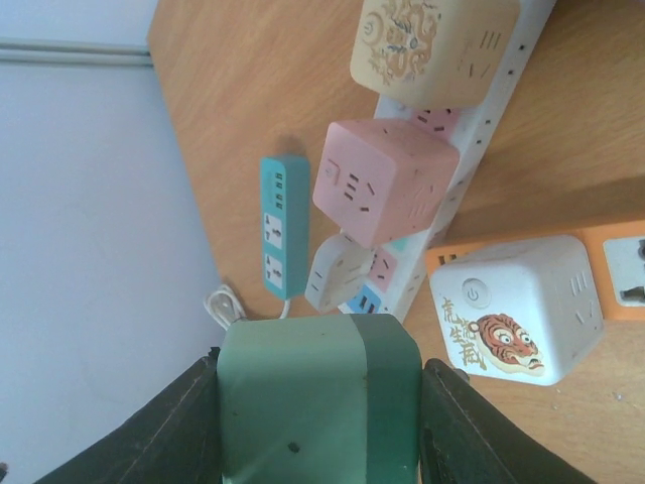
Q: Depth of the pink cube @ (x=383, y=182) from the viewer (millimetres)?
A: 214
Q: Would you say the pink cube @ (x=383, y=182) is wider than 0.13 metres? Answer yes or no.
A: no
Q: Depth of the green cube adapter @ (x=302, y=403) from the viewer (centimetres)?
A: 8.5
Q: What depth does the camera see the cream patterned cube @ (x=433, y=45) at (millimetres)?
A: 174
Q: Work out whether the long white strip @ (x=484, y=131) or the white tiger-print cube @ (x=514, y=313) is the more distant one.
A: long white strip
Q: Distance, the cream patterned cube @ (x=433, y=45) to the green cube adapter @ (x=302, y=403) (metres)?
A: 0.159
